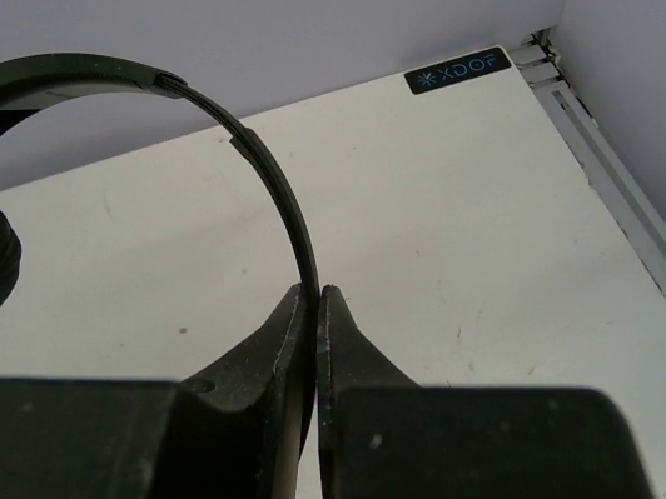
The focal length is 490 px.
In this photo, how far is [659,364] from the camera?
36.6 centimetres

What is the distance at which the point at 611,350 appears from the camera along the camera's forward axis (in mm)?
375

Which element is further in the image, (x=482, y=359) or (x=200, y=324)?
(x=200, y=324)

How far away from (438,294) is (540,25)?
337 millimetres

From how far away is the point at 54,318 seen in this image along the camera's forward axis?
44.9 centimetres

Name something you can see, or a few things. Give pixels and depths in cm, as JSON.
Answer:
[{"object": "thin headband", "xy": [273, 175], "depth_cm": 12.5}, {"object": "XDOF label", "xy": [457, 69], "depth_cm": 52.1}]

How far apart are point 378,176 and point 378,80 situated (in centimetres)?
12.6

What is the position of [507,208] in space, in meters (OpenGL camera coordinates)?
(0.158, 0.037, -0.440)

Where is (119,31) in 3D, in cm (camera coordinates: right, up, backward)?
(-18.4, 18.7, -41.8)

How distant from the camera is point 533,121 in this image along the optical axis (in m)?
0.48

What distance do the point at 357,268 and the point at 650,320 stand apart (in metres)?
0.24

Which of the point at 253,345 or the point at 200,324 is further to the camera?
the point at 200,324

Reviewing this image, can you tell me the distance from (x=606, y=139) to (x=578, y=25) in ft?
0.40

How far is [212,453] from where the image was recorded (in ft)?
0.14

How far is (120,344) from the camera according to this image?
1.408ft

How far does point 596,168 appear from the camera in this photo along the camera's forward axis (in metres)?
0.46

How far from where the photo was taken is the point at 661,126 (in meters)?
0.43

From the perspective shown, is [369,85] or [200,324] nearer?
[200,324]
